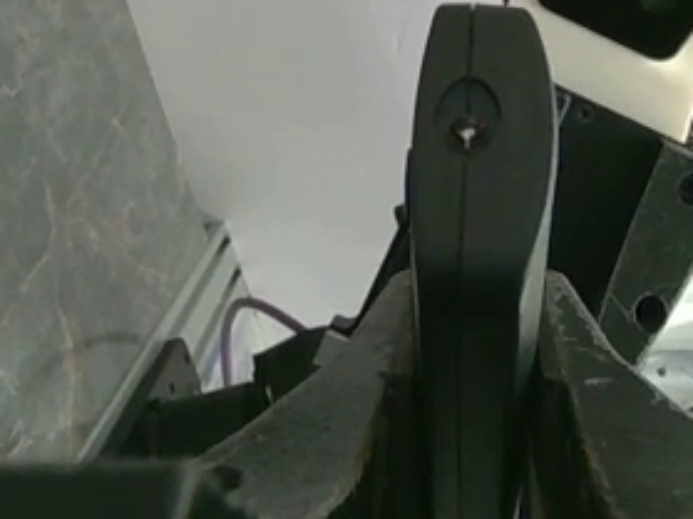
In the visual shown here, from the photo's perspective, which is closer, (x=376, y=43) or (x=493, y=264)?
(x=493, y=264)

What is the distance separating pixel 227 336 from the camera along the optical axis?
782mm

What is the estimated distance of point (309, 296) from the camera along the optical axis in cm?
86.8

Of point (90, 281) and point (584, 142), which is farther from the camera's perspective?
point (90, 281)

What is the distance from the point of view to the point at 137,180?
68.1 cm

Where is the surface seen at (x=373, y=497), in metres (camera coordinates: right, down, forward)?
(0.002, 0.018, 0.078)

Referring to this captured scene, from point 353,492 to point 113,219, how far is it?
566 mm

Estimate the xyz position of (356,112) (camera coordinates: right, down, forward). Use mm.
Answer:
(9, -121, 805)

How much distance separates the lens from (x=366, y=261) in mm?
852

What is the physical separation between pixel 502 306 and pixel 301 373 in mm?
434

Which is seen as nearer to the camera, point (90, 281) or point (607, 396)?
point (607, 396)

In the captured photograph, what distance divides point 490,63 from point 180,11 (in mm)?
718

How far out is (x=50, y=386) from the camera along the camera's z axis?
49.8cm

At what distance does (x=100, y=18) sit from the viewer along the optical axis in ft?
2.237

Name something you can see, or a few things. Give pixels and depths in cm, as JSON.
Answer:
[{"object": "remote", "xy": [485, 170], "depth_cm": 9.3}]

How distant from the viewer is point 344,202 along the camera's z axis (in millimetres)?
835

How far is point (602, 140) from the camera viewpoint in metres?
0.239

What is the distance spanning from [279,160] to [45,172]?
29.9 centimetres
